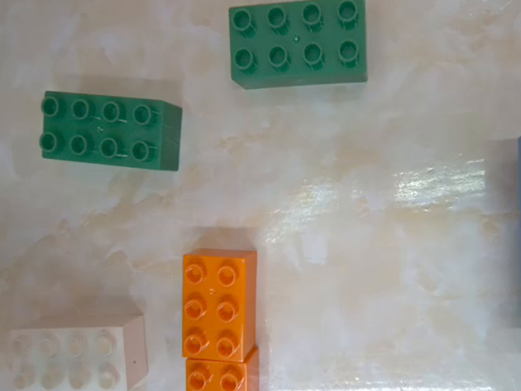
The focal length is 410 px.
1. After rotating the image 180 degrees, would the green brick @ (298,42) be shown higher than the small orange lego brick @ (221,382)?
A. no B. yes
A
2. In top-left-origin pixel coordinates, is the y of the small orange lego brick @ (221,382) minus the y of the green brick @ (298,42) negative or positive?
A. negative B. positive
B
